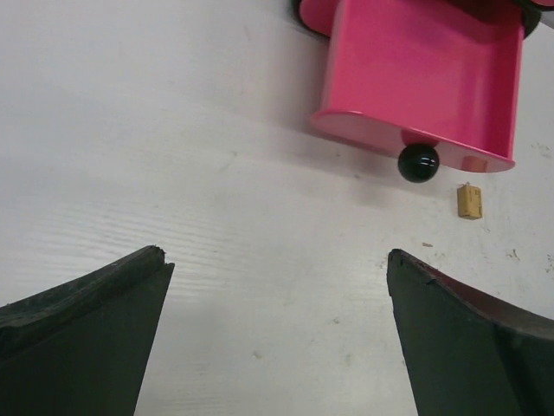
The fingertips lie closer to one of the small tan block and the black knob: the black knob.
